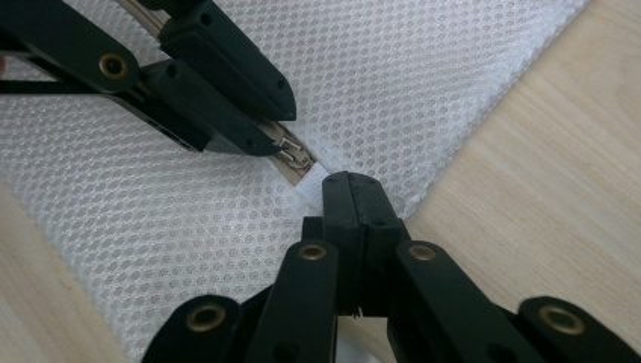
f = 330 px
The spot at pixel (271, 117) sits 4.1 inches from the camera.
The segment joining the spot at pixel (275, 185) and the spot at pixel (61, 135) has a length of 3.3 inches.
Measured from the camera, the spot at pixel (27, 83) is 2.5 inches away.
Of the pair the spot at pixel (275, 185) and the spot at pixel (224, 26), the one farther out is the spot at pixel (275, 185).
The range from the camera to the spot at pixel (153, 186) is 4.6 inches.
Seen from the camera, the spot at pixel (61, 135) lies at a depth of 4.8 inches.
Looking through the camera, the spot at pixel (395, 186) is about 4.5 inches away.
